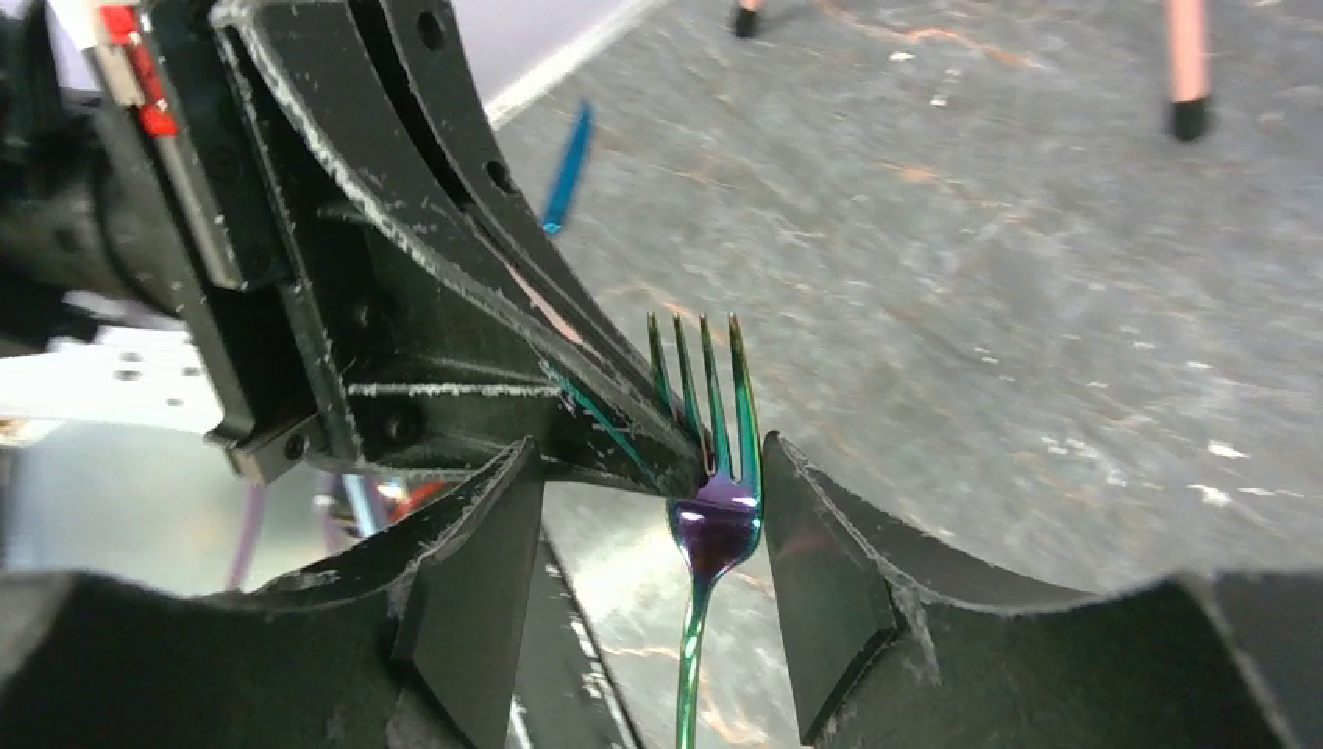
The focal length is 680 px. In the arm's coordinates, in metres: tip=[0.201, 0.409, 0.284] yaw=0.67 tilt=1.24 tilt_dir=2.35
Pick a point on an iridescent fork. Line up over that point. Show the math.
Iridescent fork: at (713, 518)
Spot straight below the gripper: (651, 452)
Offset right in the picture: about 0.011 m
Offset up in the picture: about -0.013 m
Picture right, in the arm's axes = (cos(yaw), sin(yaw)) = (cos(0.67), sin(0.67)) = (0.784, 0.621)
Picture up, in the arm's axes = (-sin(yaw), cos(yaw)) = (-0.621, 0.784)
Move = offset right * picture right + offset up * picture up = 0.011 * (0.784, 0.621) + (-0.013) * (-0.621, 0.784) = (0.017, -0.003) m
Target = tip + move = (0.201, 0.409) + (0.017, -0.003) = (0.218, 0.406) m
Length of the move = sqrt(0.017^2 + (-0.003)^2) = 0.017 m
Lined up to begin with (within 0.02 m)? 0.017 < 0.02, so yes
